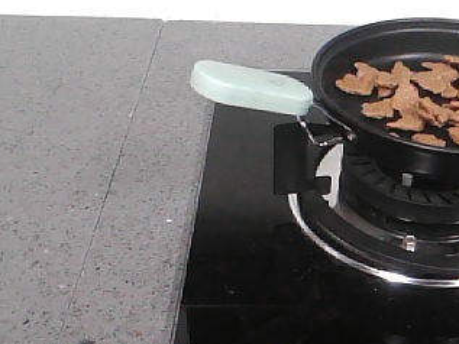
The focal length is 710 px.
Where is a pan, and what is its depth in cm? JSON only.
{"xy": [414, 41], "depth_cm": 47.6}
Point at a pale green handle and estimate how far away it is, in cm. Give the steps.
Position in the image: (228, 84)
Endpoints: (192, 77), (312, 99)
Size in pixels = sqrt((312 - 192)^2 + (99 - 77)^2) = 122 px
Real size: about 6.1 cm
Distance = focal length * real size / size in pixels = 710 * 6.1 / 122 = 35.5 cm
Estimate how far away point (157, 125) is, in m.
0.535
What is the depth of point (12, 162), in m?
0.492
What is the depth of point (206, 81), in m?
0.335
